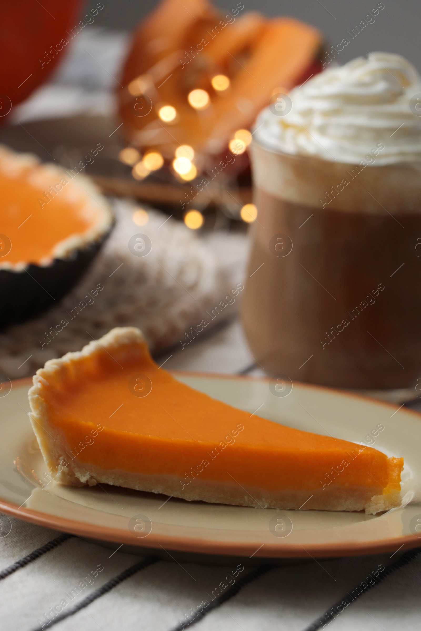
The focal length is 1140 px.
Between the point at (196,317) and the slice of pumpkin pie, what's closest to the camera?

the slice of pumpkin pie

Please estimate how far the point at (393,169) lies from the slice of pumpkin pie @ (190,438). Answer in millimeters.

120 mm

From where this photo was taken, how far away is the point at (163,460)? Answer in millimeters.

343 mm

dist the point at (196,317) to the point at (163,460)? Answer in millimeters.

136 mm

